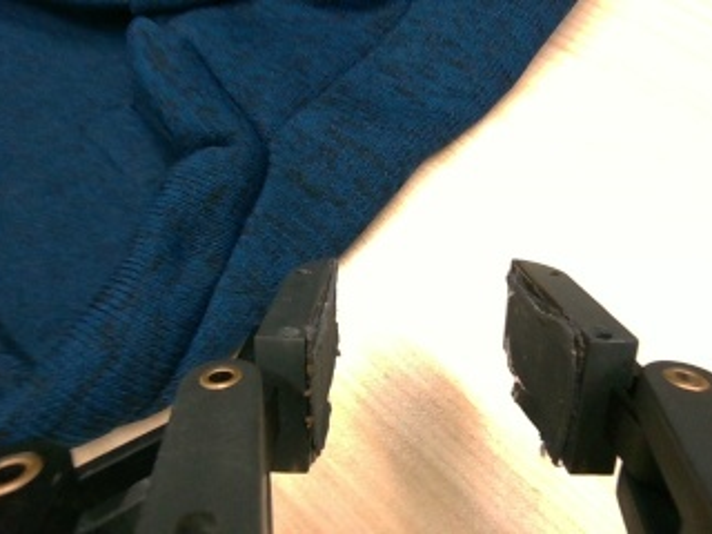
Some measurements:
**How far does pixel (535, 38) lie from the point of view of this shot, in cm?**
17.8 centimetres.

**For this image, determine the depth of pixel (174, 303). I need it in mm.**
Estimated at 125 millimetres.

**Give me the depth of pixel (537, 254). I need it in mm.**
Estimated at 143 millimetres.

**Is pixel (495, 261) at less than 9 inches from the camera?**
yes

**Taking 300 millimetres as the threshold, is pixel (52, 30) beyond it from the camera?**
no

